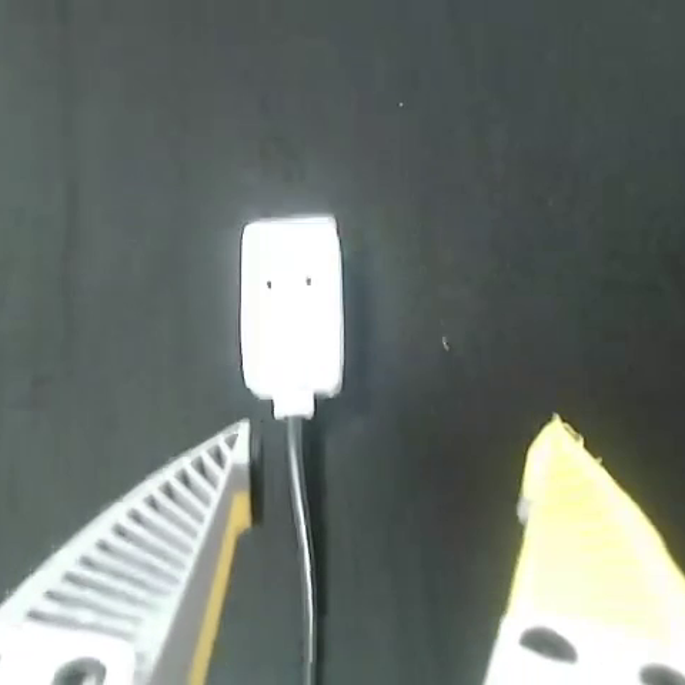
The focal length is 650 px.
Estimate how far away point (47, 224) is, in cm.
23.1
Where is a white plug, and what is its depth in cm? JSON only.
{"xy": [291, 313], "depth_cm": 18.7}
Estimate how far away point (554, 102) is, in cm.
22.1
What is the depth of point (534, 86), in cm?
22.4
